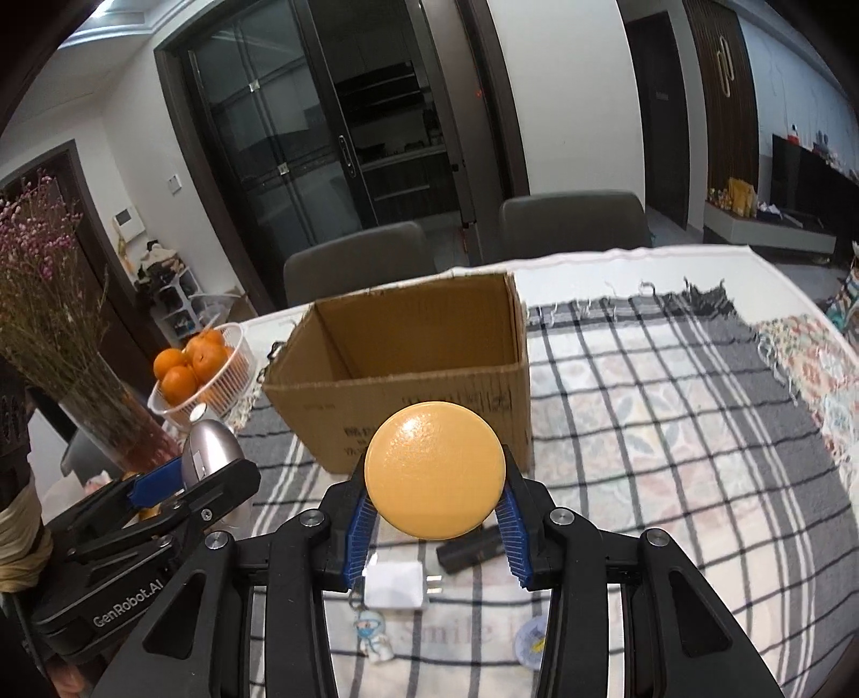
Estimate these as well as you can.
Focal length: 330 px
Exceeds 9cm in width: the round orange lid @ 434,464?
Answer: no
I'd like to know which is nearer the camera: the round orange lid @ 434,464 or the cardboard box @ 362,357. Use a full sentence.
Answer: Of the round orange lid @ 434,464 and the cardboard box @ 362,357, the one in front from the camera's view is the round orange lid.
